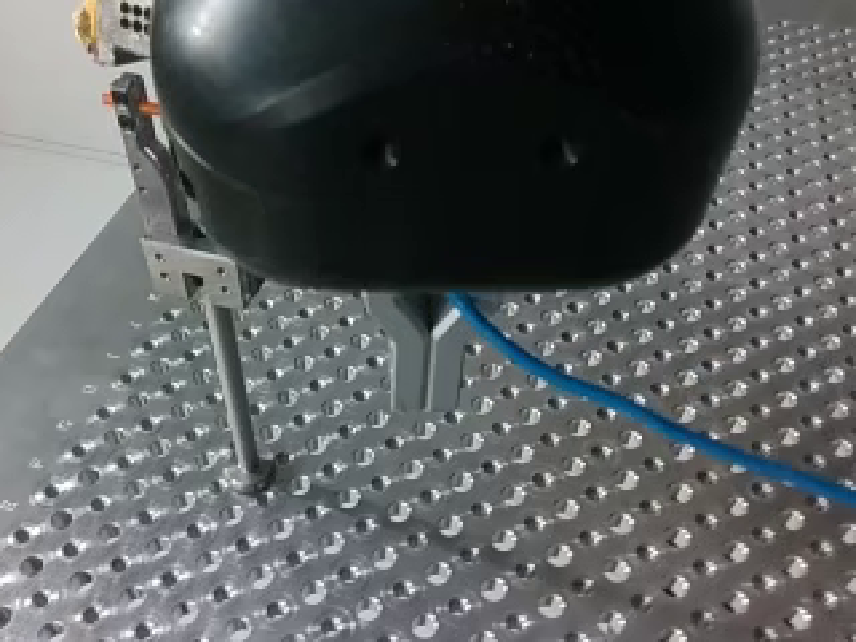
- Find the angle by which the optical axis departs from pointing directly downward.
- 44 deg.
